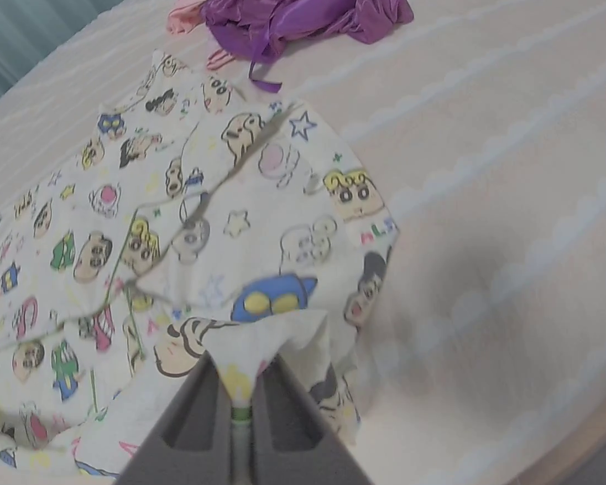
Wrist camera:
Which sits closer to the camera, the spot at 382,59 or the spot at 414,138, in this frame? Answer in a sentence.
=> The spot at 414,138 is closer to the camera.
How much distance separates the camera from the spot at 21,262? Tell me briefly.
=> Estimated at 0.246 m.
The spot at 414,138 is how far from the spot at 369,324? Tell me briefly.
=> ~0.141 m
Depth order question: does the spot at 56,64 come after the spot at 130,71 going away from the camera? Yes or no?
=> Yes.
Is the spot at 294,47 or the spot at 369,324 the nearer one? Answer in a sentence.
=> That would be the spot at 369,324.
